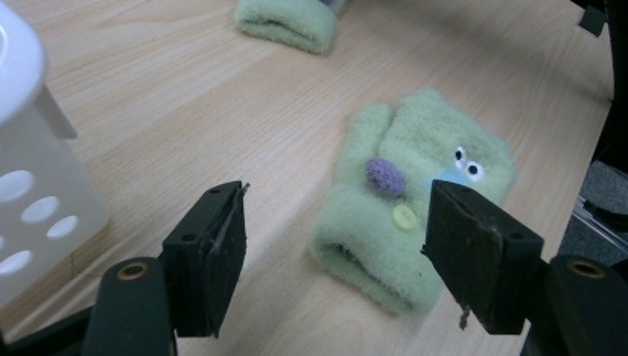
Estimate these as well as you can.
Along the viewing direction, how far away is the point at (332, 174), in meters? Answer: 0.164 m
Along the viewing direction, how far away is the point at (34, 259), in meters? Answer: 0.102 m
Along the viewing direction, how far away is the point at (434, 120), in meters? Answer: 0.163 m
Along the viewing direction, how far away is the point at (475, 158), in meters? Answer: 0.164 m
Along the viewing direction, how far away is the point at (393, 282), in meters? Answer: 0.127 m
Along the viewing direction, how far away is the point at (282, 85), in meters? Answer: 0.186 m
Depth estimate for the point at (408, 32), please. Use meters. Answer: 0.240 m
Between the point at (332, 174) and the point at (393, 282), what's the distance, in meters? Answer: 0.060 m
